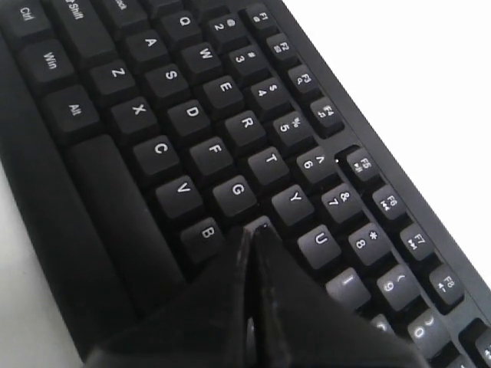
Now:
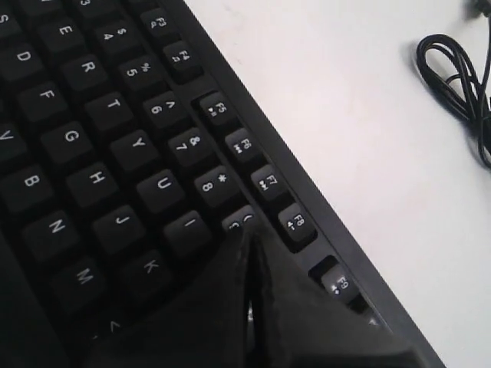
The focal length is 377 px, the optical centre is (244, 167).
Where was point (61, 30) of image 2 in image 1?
[222, 87]
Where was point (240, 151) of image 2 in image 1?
[387, 208]
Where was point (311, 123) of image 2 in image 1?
[433, 175]
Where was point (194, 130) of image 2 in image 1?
[343, 185]
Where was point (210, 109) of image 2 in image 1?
[356, 164]
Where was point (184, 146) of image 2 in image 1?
[335, 201]
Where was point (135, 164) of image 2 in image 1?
[294, 218]
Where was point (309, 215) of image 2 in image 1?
[456, 277]
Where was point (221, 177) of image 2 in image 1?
[372, 234]
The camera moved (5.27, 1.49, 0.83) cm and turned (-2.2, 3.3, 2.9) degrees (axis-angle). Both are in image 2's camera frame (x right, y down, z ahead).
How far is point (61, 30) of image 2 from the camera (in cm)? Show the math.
In image 1: (222, 87)
Lens distortion: small
Without the rotation = (222, 87) rotated by (2.2, -3.3, -2.9) degrees = (195, 73)
Disparity in x = 195 - 61 = 134 px
Pixels from centre = 195 - 244 = -49 px
Depth = (focal length * move right - pixels from centre * move ahead) / disparity = (377 * 5.27 - (-49) * 0.83) / 134 = (1986.79 - (-40.67)) / 134 = 2027.46 / 134 = 15.1 cm
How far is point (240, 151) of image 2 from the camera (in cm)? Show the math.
In image 1: (387, 208)
Lens distortion: small
Without the rotation = (387, 208) rotated by (2.2, -3.3, -2.9) degrees = (364, 186)
Disparity in x = 364 - 240 = 124 px
Pixels from centre = 364 - 244 = 120 px
Depth = (focal length * move right - pixels from centre * move ahead) / disparity = (377 * 5.27 - 120 * 0.83) / 124 = (1986.79 - 99.6) / 124 = 1887.19 / 124 = 15.2 cm
